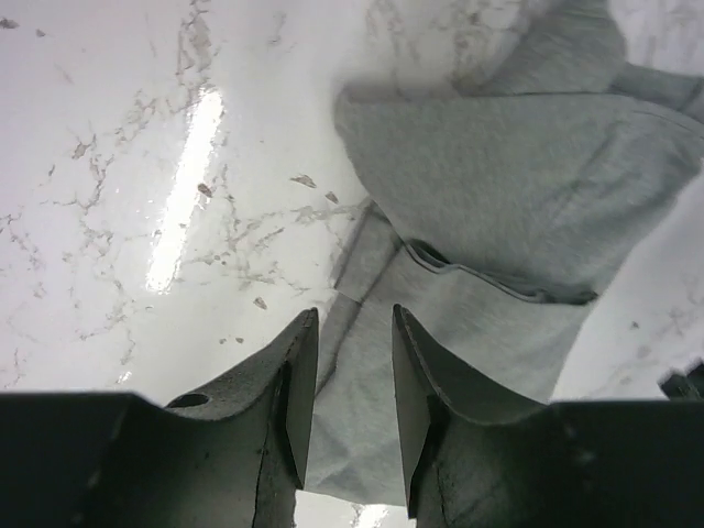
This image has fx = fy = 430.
1. is the grey cloth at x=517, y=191 left of the jaws
no
2. How far forward until the jaws are level with the grey cloth in meters? Digits only.
0.135
